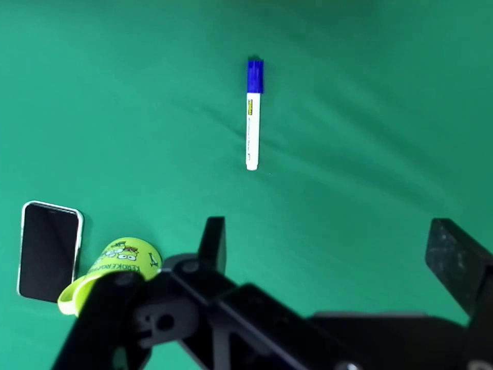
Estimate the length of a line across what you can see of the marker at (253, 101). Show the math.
True size: about 13.6 cm
Endpoints: (252, 170), (255, 57)
Size in pixels = sqrt((255 - 252)^2 + (170 - 57)^2) = 113 px
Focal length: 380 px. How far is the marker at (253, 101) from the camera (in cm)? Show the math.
Distance = focal length * true size / size in pixels = 380 * 13.6 / 113 = 45.7 cm
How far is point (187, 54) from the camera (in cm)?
44.1
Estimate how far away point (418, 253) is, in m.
0.547
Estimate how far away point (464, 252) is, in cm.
13.2
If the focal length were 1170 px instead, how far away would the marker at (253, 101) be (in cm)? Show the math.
Distance = focal length * true size / size in pixels = 1170 * 13.6 / 113 = 140.8 cm
